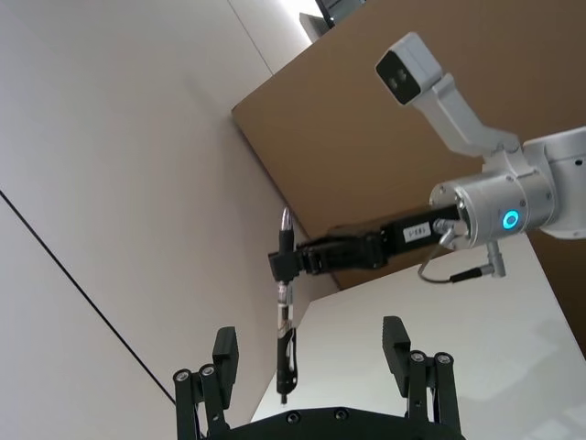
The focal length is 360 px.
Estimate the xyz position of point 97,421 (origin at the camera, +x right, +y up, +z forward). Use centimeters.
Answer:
(-24.7, -25.8, 44.7)

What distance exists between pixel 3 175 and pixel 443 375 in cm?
55.3

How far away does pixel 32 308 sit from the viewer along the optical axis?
0.440 meters

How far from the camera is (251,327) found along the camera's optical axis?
0.711 metres

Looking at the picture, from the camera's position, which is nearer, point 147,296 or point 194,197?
point 147,296

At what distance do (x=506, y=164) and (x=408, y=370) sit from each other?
20.6cm

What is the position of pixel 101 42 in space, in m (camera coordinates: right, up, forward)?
(-0.342, 0.303, 0.631)

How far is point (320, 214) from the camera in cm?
89.6

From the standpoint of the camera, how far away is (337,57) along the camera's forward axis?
73.0 cm

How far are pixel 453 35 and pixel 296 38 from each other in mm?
803

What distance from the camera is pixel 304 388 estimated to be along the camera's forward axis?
0.622 m

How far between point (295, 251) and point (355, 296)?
59.8 cm

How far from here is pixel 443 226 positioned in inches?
10.35

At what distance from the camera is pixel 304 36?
140.3cm

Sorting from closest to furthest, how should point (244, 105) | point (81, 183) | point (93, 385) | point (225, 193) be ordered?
1. point (93, 385)
2. point (81, 183)
3. point (225, 193)
4. point (244, 105)

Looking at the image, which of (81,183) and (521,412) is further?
(81,183)

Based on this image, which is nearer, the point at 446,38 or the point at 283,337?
the point at 283,337

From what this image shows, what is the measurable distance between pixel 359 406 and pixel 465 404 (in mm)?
147

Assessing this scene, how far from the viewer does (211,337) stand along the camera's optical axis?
2.056 ft

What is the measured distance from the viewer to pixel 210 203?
0.731m

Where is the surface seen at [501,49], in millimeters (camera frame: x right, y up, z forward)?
(370, 294, 639)

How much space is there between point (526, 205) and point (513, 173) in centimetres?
2.6

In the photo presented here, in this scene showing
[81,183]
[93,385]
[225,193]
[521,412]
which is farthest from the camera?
[225,193]
